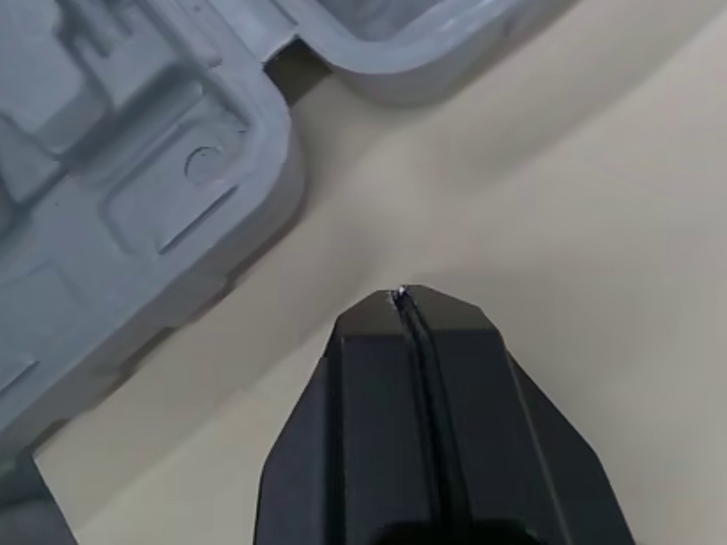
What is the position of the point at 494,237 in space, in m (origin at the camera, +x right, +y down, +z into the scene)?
(0.022, -0.006, 0.118)

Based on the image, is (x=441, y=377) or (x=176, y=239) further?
(x=176, y=239)

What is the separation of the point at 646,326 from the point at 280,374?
6.0cm

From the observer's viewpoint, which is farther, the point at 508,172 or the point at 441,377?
the point at 508,172

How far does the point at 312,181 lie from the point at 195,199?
26 millimetres

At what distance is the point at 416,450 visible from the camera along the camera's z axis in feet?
0.210

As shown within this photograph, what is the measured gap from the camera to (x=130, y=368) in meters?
0.126

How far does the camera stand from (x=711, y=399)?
4.24 inches

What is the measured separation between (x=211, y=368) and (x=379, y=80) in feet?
0.187

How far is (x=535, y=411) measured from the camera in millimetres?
72

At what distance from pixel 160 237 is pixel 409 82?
4.6 cm

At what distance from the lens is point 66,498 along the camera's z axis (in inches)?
4.82

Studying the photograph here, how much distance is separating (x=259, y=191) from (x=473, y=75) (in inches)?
1.80

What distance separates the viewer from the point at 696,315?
0.362 feet

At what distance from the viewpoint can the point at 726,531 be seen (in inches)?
4.11

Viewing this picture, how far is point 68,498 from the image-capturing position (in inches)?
4.82

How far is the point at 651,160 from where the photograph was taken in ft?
0.380

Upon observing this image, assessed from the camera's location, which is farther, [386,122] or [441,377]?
[386,122]

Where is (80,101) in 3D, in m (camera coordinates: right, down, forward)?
(-0.050, -0.030, 0.121)

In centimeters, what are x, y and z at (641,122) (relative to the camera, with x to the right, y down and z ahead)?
(4.6, -2.5, 11.7)
